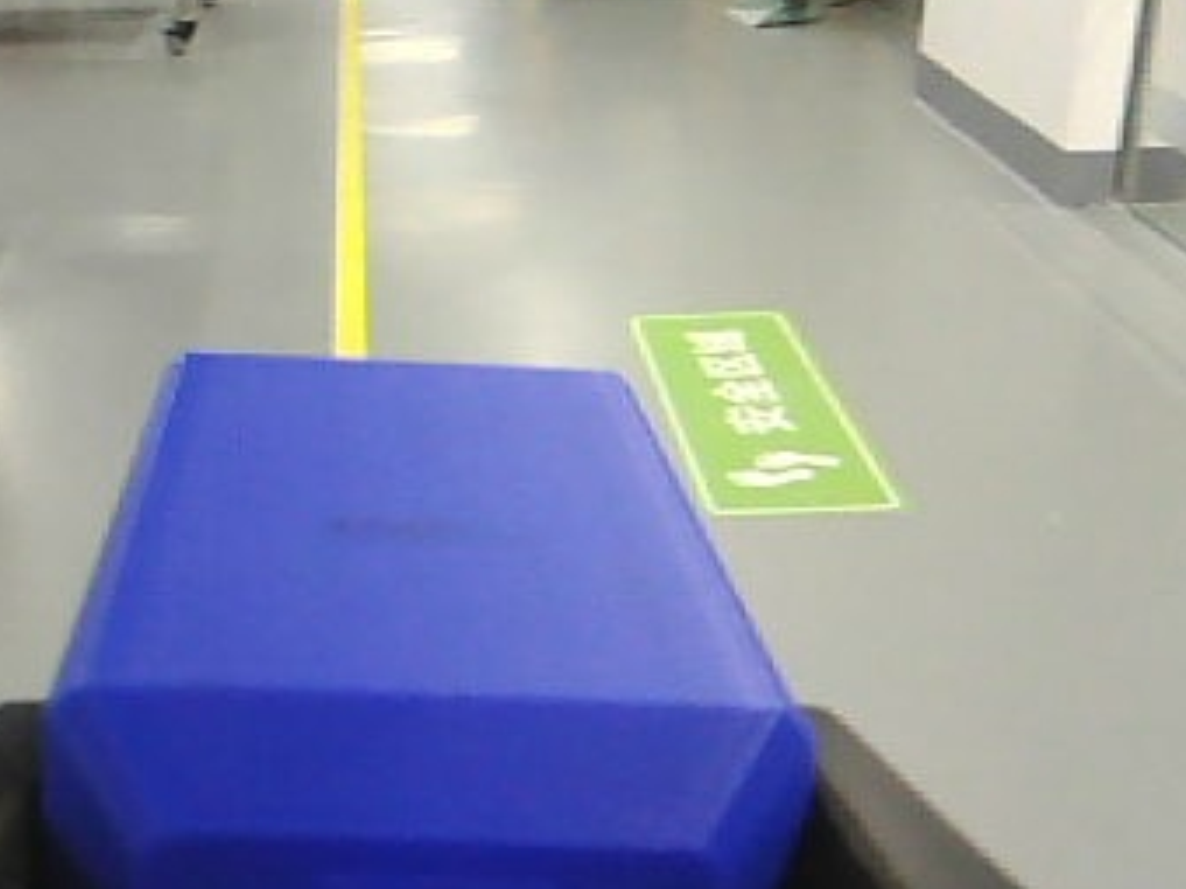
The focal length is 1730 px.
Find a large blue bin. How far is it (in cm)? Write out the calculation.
Position in the image: (428, 733)
Edge pixels: (50, 826), (795, 826)
Apparent size = 795 - 50 = 745 px
Physical size ≈ 4.6 cm
Distance from the camera = focal length · physical size / apparent size = 1730 · 4.6 / 745 = 10.7 cm
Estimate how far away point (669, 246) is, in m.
3.391
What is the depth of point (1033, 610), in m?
2.115
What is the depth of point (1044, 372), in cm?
278.2
